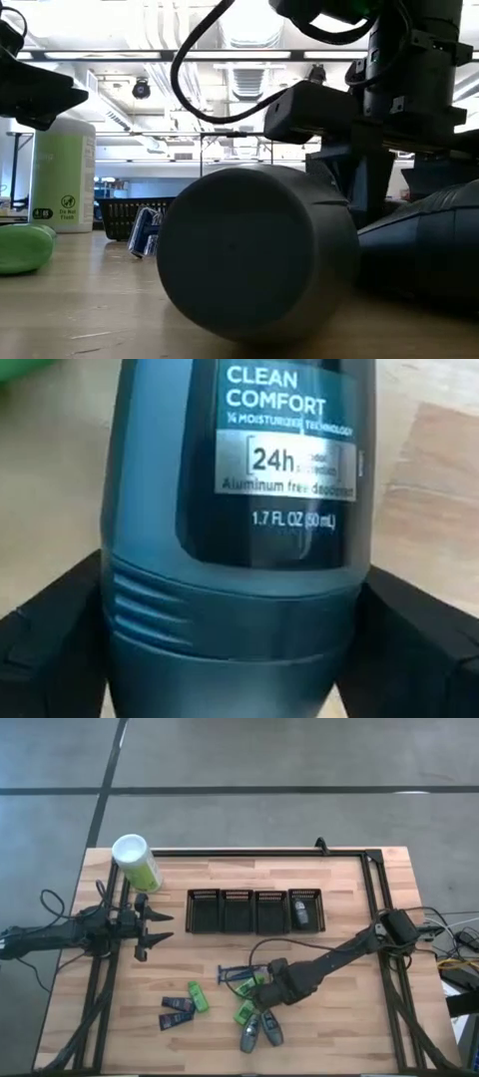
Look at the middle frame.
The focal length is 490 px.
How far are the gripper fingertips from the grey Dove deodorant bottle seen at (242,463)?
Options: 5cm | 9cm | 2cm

5cm

